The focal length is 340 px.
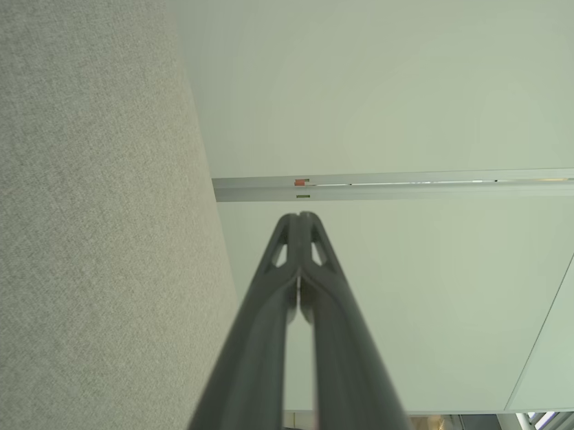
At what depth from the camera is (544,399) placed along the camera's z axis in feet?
3.680

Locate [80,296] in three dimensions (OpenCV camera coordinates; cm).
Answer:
(-12.8, 5.1, 20.7)

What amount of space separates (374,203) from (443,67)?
0.334m

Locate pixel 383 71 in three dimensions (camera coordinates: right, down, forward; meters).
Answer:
(0.195, -0.292, 0.671)

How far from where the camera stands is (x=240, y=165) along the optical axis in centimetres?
81.3

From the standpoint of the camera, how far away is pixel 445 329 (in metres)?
1.015

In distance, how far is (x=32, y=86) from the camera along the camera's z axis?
16.9 cm

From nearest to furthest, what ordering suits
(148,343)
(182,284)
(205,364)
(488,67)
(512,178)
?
(148,343) → (182,284) → (205,364) → (488,67) → (512,178)

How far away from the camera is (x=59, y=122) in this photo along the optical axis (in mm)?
187

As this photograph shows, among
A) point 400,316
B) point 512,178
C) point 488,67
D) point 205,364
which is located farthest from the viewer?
point 400,316

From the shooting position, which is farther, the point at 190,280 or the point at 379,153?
the point at 379,153

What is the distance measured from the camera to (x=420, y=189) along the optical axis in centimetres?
79.4

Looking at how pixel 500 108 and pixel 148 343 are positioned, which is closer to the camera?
pixel 148 343

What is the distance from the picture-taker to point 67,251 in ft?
0.641

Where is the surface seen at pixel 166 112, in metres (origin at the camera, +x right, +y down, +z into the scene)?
(-0.114, -0.098, 0.314)

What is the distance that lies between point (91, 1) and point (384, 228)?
78.1 centimetres

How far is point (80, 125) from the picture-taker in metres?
0.203

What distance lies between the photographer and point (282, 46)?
0.659 m

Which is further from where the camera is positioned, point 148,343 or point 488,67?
point 488,67

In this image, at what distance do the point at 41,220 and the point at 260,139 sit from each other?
0.625 meters

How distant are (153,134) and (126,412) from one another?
0.225 m

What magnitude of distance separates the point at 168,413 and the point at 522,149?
82.3 cm

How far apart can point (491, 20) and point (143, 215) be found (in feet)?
2.299
